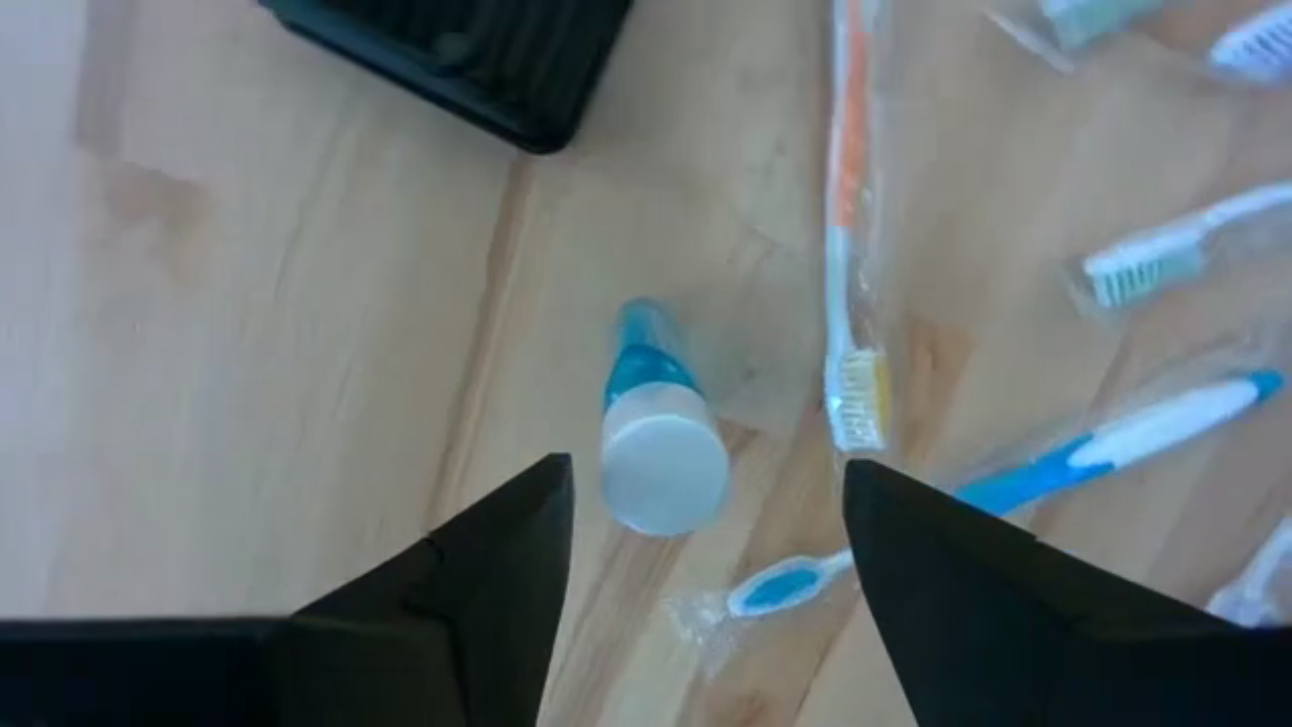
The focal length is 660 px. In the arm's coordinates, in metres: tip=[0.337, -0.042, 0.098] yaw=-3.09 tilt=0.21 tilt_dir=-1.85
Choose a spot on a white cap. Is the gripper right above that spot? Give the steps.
White cap: pixel (651, 421)
Where the gripper would land: (712, 485)
Gap right in the image: about -0.010 m
Gap up in the image: about 0.013 m
Image right, in the arm's axes = (cos(yaw), sin(yaw)) = (cos(-3.09), sin(-3.09)) = (-0.999, -0.052)
Image up, in the arm's axes = (-sin(yaw), cos(yaw)) = (0.052, -0.999)
Move = gap right * image right + gap up * image up = -0.010 * (-0.999, -0.052) + 0.013 * (0.052, -0.999) = (0.011, -0.012) m
Goal = tip + move = (0.337, -0.042) + (0.011, -0.012) = (0.348, -0.054) m
Length of the move = sqrt(0.011^2 + (-0.012)^2) = 0.016 m
Lined up (within 0.02 m)? 0.016 < 0.02, so yes
